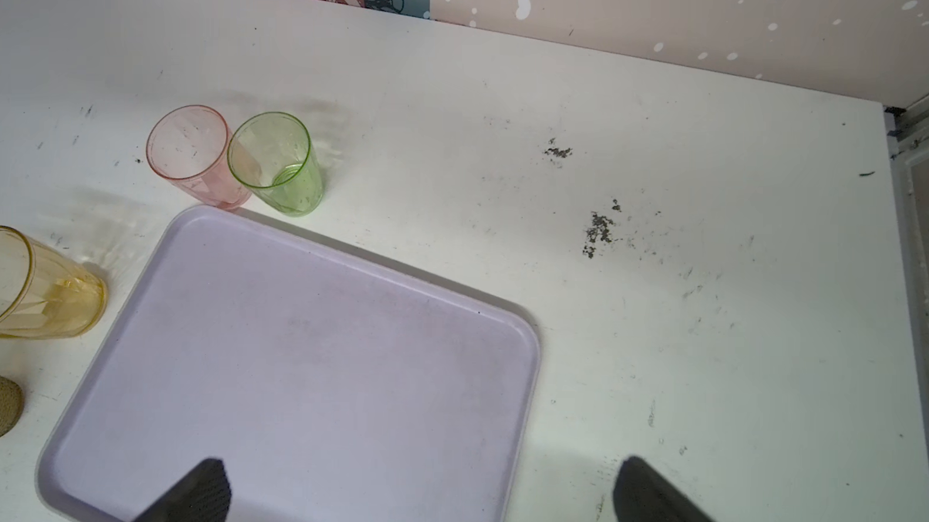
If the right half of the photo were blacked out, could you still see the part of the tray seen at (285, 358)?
yes
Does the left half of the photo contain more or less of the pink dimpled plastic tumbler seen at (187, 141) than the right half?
more
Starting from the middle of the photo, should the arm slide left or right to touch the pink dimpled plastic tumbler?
left
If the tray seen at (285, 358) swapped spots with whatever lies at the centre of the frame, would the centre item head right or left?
left
